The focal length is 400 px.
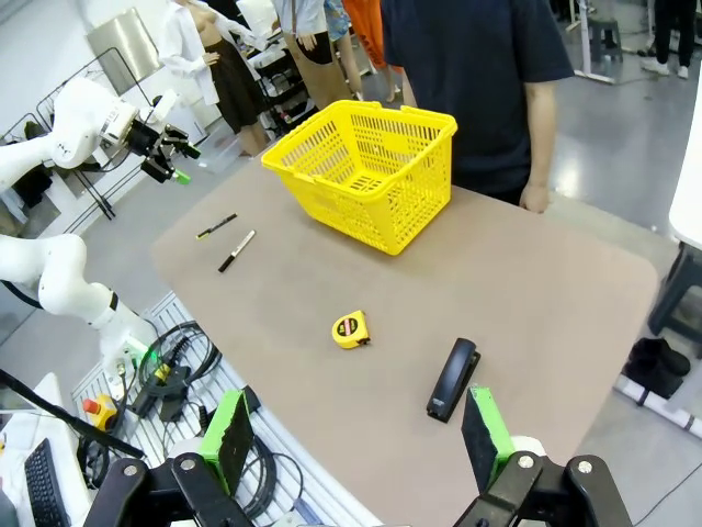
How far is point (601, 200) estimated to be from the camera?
185.3cm

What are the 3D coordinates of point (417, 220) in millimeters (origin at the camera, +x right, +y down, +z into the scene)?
(125, -99, 738)

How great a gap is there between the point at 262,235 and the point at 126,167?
12.369ft

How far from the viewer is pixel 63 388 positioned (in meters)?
2.184

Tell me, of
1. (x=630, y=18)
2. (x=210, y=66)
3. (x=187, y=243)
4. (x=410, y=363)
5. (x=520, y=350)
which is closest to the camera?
(x=520, y=350)

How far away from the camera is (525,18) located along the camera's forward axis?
2.086 ft

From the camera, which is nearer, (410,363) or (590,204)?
(410,363)

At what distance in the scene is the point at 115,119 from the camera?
0.606 metres

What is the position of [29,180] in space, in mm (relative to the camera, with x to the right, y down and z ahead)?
(-3177, -910, 2945)

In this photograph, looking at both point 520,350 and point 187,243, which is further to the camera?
point 187,243

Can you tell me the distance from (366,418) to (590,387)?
0.335 m

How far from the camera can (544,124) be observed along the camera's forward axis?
0.814 m

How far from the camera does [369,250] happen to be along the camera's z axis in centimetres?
80.0

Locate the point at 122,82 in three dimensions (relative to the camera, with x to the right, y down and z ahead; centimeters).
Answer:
(-237.7, -197.6, 334.4)

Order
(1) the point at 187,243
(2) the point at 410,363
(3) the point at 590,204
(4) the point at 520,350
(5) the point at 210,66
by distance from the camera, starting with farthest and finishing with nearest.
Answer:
1. (5) the point at 210,66
2. (3) the point at 590,204
3. (1) the point at 187,243
4. (2) the point at 410,363
5. (4) the point at 520,350

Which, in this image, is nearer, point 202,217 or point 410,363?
point 410,363

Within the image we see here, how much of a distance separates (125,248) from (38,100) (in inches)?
75.40

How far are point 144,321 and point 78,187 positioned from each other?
11.479 ft

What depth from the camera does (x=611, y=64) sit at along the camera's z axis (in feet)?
8.929

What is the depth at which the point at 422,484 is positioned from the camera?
480 millimetres

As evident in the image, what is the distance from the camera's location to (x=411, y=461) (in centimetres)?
50.6

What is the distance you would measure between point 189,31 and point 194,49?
13.1cm

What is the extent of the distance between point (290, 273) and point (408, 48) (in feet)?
1.945
